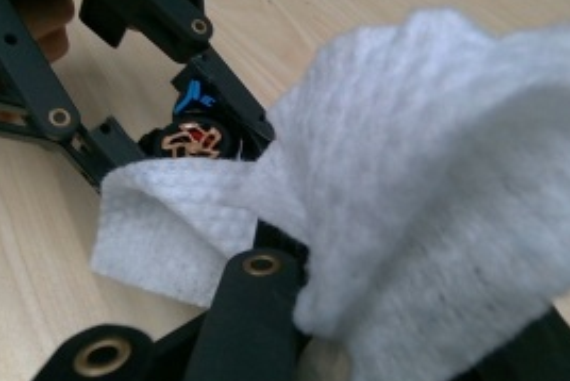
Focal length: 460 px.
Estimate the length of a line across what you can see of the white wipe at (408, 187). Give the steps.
Actual span ≈ 5.2 cm
Endpoints: (346, 34), (479, 359)
Span in pixels = √((479 − 346)² + (359 − 34)²) = 351 px
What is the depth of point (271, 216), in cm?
8.9
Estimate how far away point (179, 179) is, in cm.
10.7
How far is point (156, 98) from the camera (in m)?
0.238
